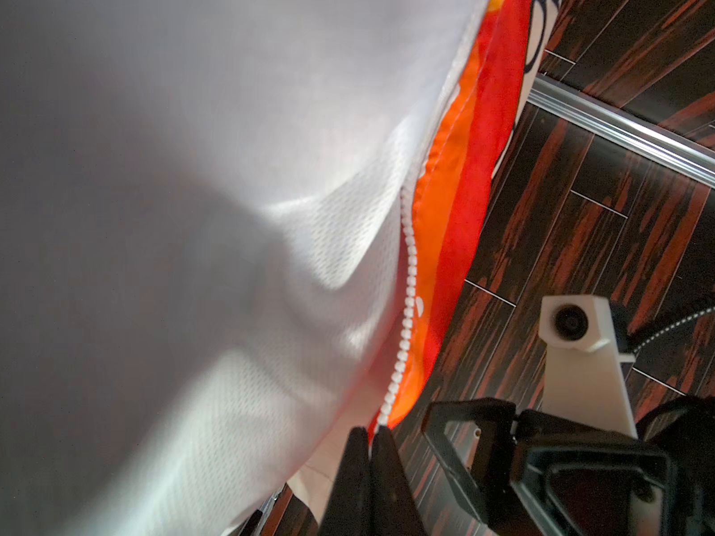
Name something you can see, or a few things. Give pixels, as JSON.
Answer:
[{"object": "white zipper teeth", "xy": [408, 288]}]

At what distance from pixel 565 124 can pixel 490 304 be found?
1.137ft

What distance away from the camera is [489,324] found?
55.4 cm

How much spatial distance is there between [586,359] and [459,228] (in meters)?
0.108

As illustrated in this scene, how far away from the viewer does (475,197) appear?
136 millimetres

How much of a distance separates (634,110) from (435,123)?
2.202 ft

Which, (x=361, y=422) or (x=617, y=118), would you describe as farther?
(x=617, y=118)

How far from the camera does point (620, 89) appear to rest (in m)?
0.487

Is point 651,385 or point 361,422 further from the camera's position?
point 651,385

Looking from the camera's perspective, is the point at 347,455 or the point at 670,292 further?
the point at 670,292

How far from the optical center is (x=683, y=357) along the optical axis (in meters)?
0.511

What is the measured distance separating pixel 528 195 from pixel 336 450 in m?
0.595

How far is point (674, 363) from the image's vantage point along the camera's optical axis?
0.512 metres

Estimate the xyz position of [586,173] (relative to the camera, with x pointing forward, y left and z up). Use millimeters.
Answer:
(548, -426, 165)

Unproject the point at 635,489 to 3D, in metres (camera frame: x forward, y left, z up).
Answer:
(0.114, -0.111, -0.083)

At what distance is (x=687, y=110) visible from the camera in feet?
1.498

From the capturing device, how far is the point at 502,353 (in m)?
0.549

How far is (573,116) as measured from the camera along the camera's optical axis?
548 millimetres
